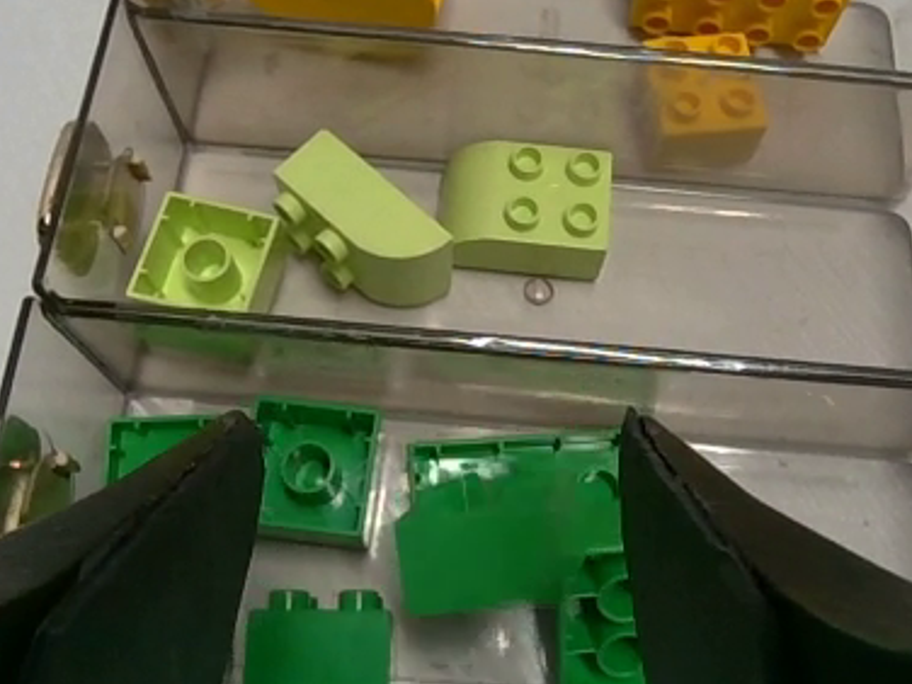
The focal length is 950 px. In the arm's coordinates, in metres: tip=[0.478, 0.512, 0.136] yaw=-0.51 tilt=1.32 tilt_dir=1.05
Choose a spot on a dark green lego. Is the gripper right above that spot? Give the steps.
Dark green lego: pixel (309, 651)
Going straight down, the gripper lands at: (434, 545)
Gap right in the image ≈ -0.027 m
Gap up in the image ≈ -0.024 m
Image right, in the arm's axes = (cos(yaw), sin(yaw)) = (cos(-0.51), sin(-0.51)) = (0.873, -0.488)
Image up, in the arm's axes = (-sin(yaw), cos(yaw)) = (0.488, 0.873)
Move = gap right × image right + gap up × image up = -0.027 × (0.873, -0.488) + (-0.024) × (0.488, 0.873) = (-0.035, -0.008) m
Goal = tip + move = (0.478, 0.512) + (-0.035, -0.008) = (0.443, 0.504) m
Length of the move = √((-0.035)² + (-0.008)²) = 0.036 m
Lined up (within 0.02 m)? 0.036 ≥ 0.02, so no
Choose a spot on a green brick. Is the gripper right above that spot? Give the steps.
Green brick: pixel (522, 207)
Going straight down, the gripper lands at: (434, 545)
Gap right in the image ≈ 0.021 m
Gap up in the image ≈ 0.093 m
Image right, in the arm's axes = (cos(yaw), sin(yaw)) = (cos(-0.51), sin(-0.51)) = (0.873, -0.488)
Image up, in the arm's axes = (-sin(yaw), cos(yaw)) = (0.488, 0.873)
Move = gap right × image right + gap up × image up = 0.021 × (0.873, -0.488) + 0.093 × (0.488, 0.873) = (0.064, 0.071) m
Goal = tip + move = (0.478, 0.512) + (0.064, 0.071) = (0.542, 0.583) m
Length of the move = √(0.064² + 0.071²) = 0.096 m
Lined up (within 0.02 m)? 0.096 ≥ 0.02, so no
